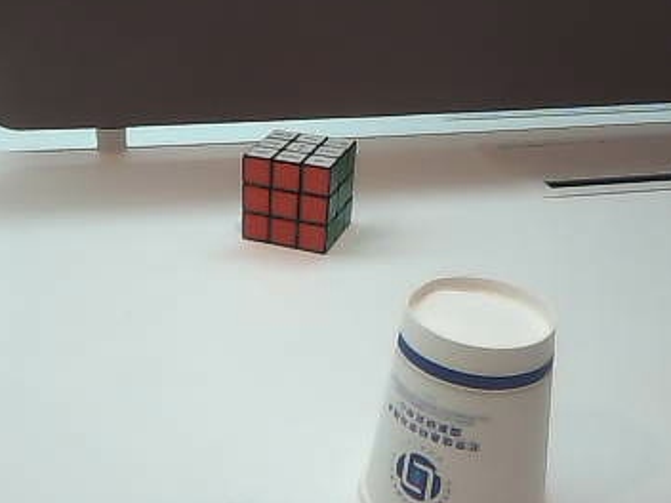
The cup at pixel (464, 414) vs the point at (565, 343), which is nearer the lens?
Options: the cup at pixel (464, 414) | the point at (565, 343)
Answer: the cup at pixel (464, 414)
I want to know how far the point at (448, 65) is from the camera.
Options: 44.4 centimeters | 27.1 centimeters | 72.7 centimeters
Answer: 72.7 centimeters
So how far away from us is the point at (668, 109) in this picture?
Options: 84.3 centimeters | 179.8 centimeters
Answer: 84.3 centimeters
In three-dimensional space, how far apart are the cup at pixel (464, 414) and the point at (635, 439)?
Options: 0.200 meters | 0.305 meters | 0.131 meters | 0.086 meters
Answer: 0.131 meters
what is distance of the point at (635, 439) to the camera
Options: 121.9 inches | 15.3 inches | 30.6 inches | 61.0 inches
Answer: 15.3 inches
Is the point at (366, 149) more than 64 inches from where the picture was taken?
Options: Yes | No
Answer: No
